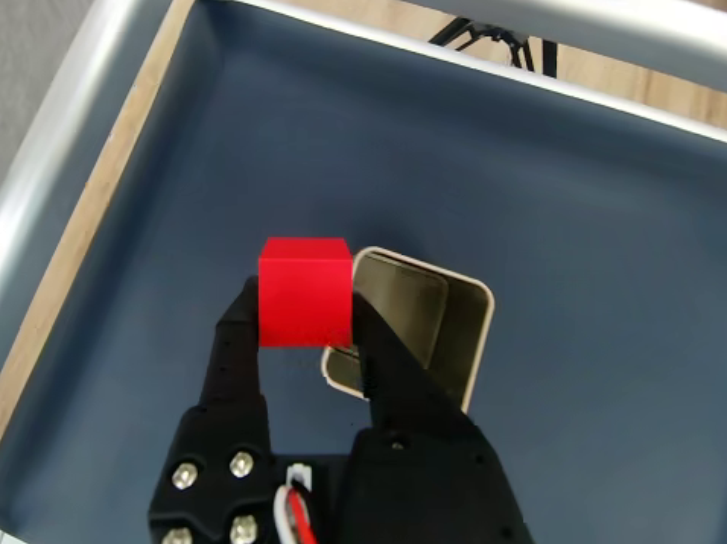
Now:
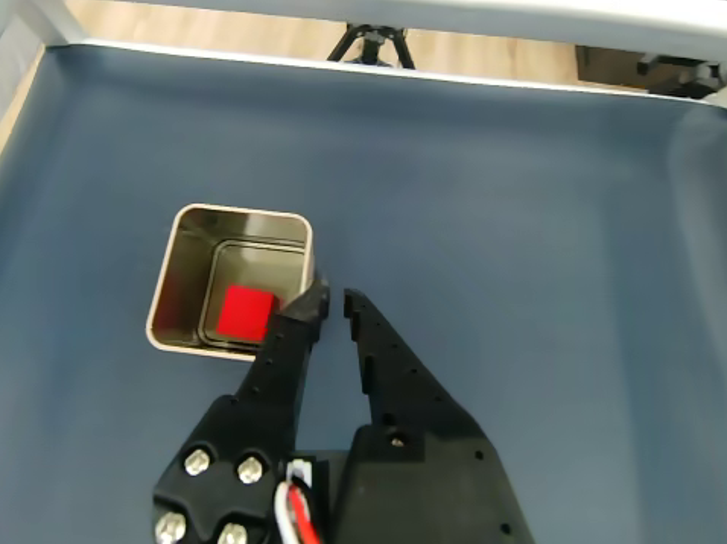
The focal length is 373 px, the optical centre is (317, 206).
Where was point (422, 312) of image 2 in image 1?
[572, 299]
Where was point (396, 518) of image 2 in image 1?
on the gripper
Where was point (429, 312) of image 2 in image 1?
[580, 301]
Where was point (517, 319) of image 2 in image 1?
[672, 327]
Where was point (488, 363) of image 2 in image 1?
[626, 361]
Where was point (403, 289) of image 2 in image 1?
[559, 273]
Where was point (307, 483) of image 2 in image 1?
on the gripper
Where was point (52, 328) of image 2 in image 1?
[217, 242]
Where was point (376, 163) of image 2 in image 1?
[564, 126]
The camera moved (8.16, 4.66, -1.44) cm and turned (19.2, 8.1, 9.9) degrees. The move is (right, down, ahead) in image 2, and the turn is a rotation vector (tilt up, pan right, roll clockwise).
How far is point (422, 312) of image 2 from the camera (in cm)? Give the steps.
Match in image 1: (572, 299)
Lens distortion: small
Corrected for the turn = (572, 299) rotated by (-19.2, -8.1, -9.9) degrees = (550, 387)
Parallax in x = 550 - 422 = 128 px
Pixels from centre = 550 - 317 = 233 px
Depth = (focal length · move right - pixels from centre · move ahead) / parallax = (373 · 8.16 - 233 · (-1.44)) / 128 = (3043.68 - (-335.52)) / 128 = 3379.2 / 128 = 26.4 cm
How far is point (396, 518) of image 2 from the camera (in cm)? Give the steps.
Match in image 1: it moves with the camera, so can't triangulate
Depth by eye ≈ 6.7 cm
